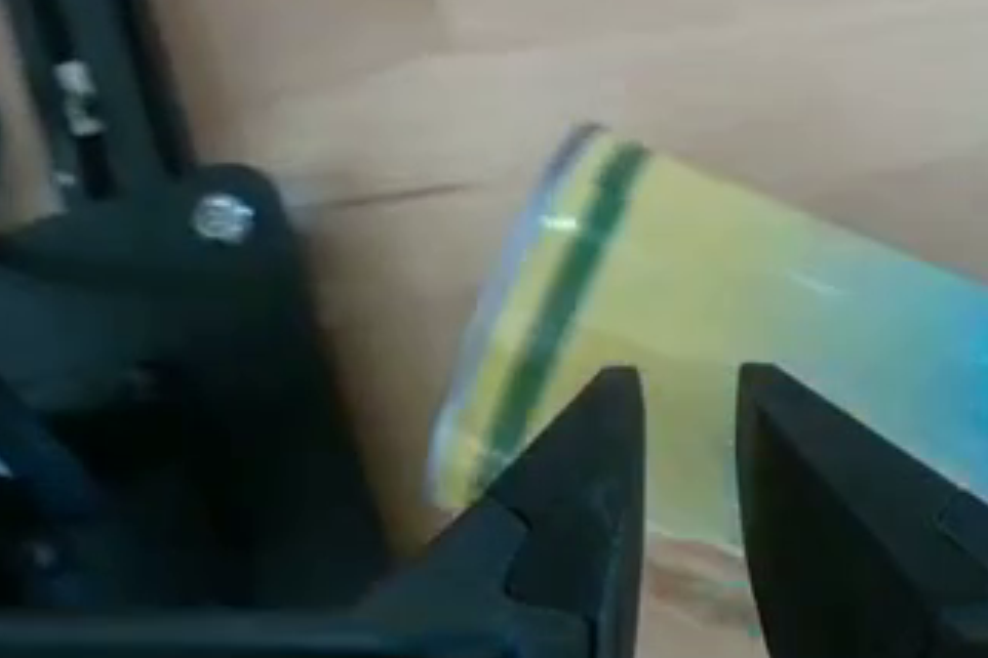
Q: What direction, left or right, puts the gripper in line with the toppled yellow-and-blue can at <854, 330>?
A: right
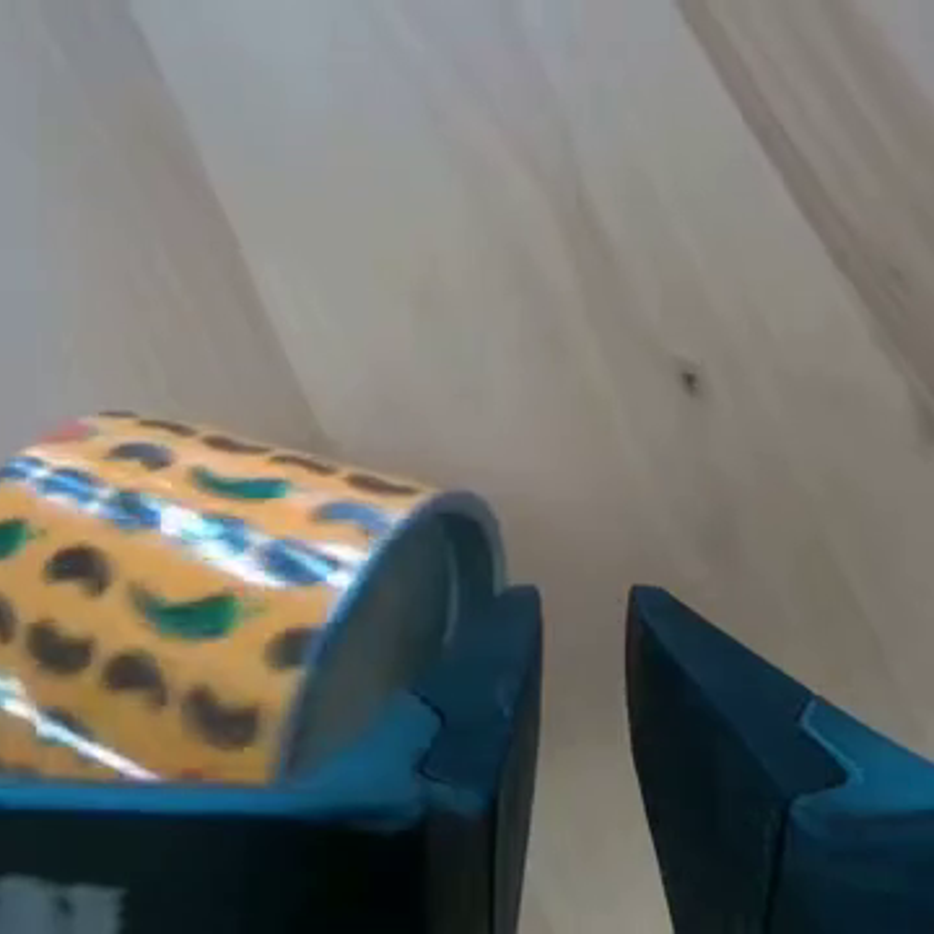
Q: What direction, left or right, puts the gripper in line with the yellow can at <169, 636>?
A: left
